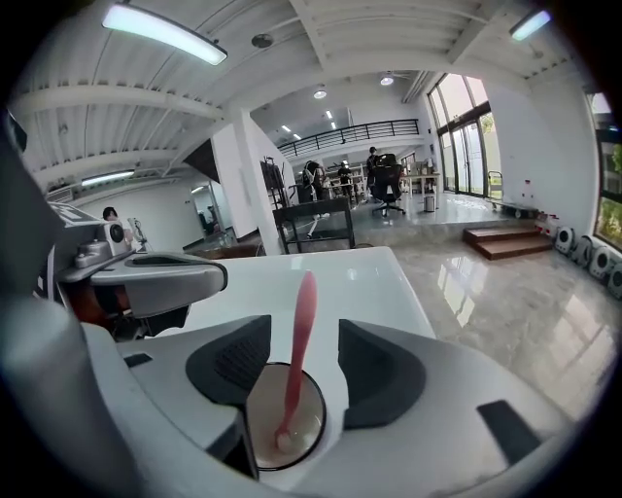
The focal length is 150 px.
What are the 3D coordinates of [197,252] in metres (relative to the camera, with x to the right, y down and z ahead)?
(-2.655, 0.110, 3.028)

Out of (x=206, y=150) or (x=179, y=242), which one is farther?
(x=179, y=242)

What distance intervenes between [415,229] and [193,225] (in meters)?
5.558

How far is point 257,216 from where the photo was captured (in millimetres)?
2275

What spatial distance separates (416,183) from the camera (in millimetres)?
4141

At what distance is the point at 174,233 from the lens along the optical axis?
337.2 centimetres

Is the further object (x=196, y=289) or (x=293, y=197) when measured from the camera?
(x=293, y=197)

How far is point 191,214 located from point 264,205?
337.4 centimetres

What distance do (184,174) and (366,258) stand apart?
202.79 inches

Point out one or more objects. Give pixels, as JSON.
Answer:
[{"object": "white washbasin", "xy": [321, 283]}, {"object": "pink toothbrush", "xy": [298, 332]}]

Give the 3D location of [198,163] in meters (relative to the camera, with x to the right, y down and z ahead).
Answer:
(-2.531, -1.934, 2.638)

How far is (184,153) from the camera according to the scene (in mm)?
2100

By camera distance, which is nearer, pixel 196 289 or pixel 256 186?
pixel 196 289

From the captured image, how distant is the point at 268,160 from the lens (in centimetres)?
303.8

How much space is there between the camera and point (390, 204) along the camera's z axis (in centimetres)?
275.4

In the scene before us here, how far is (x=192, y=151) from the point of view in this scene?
2206 millimetres

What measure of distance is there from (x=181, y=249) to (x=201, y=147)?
2989mm

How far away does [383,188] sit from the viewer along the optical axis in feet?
7.360
